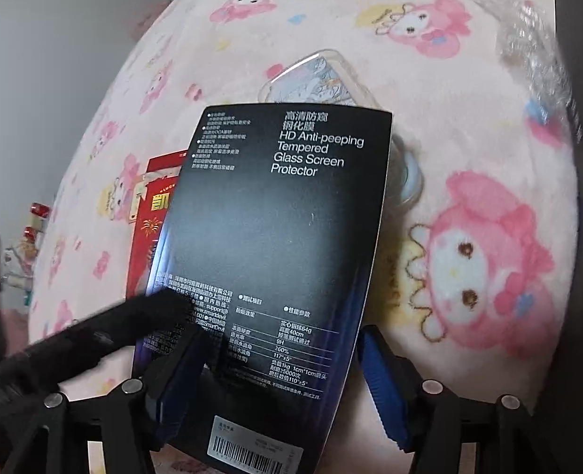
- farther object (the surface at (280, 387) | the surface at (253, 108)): The surface at (253, 108).
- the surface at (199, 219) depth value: 13.3 centimetres.
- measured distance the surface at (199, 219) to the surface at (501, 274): 14.0 centimetres.
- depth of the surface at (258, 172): 12.9 centimetres.
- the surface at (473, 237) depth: 11.1 centimetres.
